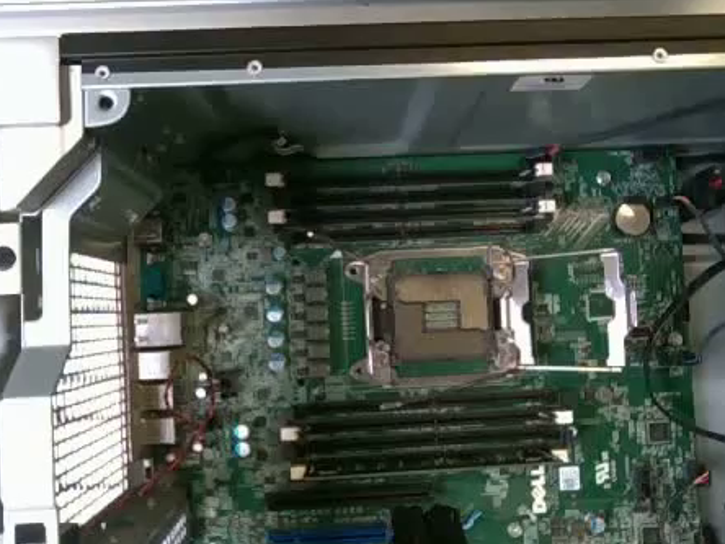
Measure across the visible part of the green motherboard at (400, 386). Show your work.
Actual size ≈ 26.4 cm
Edge pixels: (172, 390), (643, 383)
Size in the image = √((643 − 172)² + (390 − 383)²) = 471 px
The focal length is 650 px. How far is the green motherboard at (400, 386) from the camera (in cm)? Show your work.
Distance from the camera = focal length × actual size / size in the image = 650 × 26.4 / 471 = 36.4 cm
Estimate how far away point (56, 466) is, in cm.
20.7
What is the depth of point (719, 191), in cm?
37.4
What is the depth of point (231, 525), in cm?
35.3
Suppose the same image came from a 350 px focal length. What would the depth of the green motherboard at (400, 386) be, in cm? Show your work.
Distance from the camera = focal length × actual size / size in the image = 350 × 26.4 / 471 = 19.6 cm
